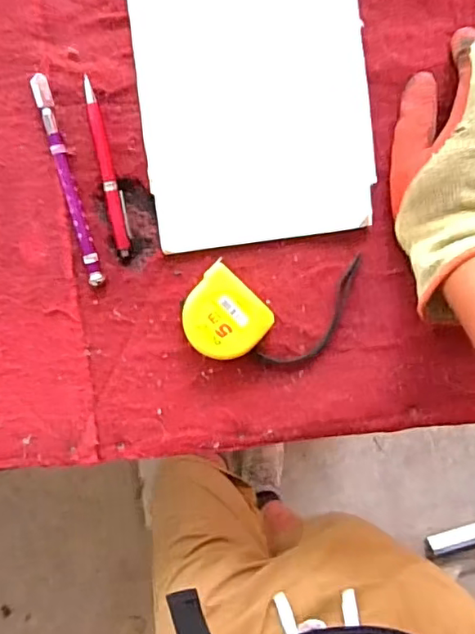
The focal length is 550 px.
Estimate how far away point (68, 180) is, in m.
0.448
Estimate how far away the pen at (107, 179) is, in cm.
45.1
